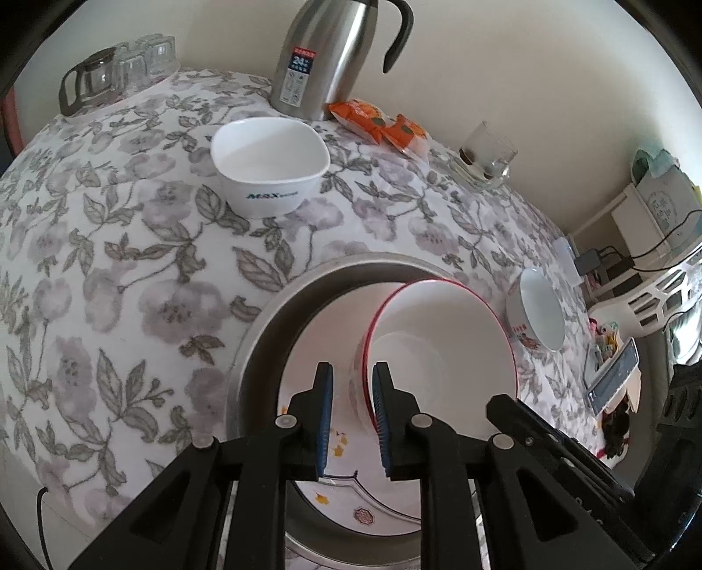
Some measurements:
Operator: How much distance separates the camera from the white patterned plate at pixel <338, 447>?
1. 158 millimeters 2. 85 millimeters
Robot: 1. 158 millimeters
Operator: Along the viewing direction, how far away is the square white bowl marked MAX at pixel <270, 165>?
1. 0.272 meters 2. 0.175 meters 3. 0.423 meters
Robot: 1. 0.272 meters
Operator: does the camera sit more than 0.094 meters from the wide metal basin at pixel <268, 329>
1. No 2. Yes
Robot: 2. Yes
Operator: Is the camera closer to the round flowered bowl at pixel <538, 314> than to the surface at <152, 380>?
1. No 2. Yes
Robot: 1. No
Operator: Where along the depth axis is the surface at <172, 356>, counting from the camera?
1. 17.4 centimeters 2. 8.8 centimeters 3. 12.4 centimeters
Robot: 1. 17.4 centimeters
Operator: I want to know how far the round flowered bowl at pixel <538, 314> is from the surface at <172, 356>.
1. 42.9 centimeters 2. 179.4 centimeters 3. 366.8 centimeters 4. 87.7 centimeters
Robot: 1. 42.9 centimeters
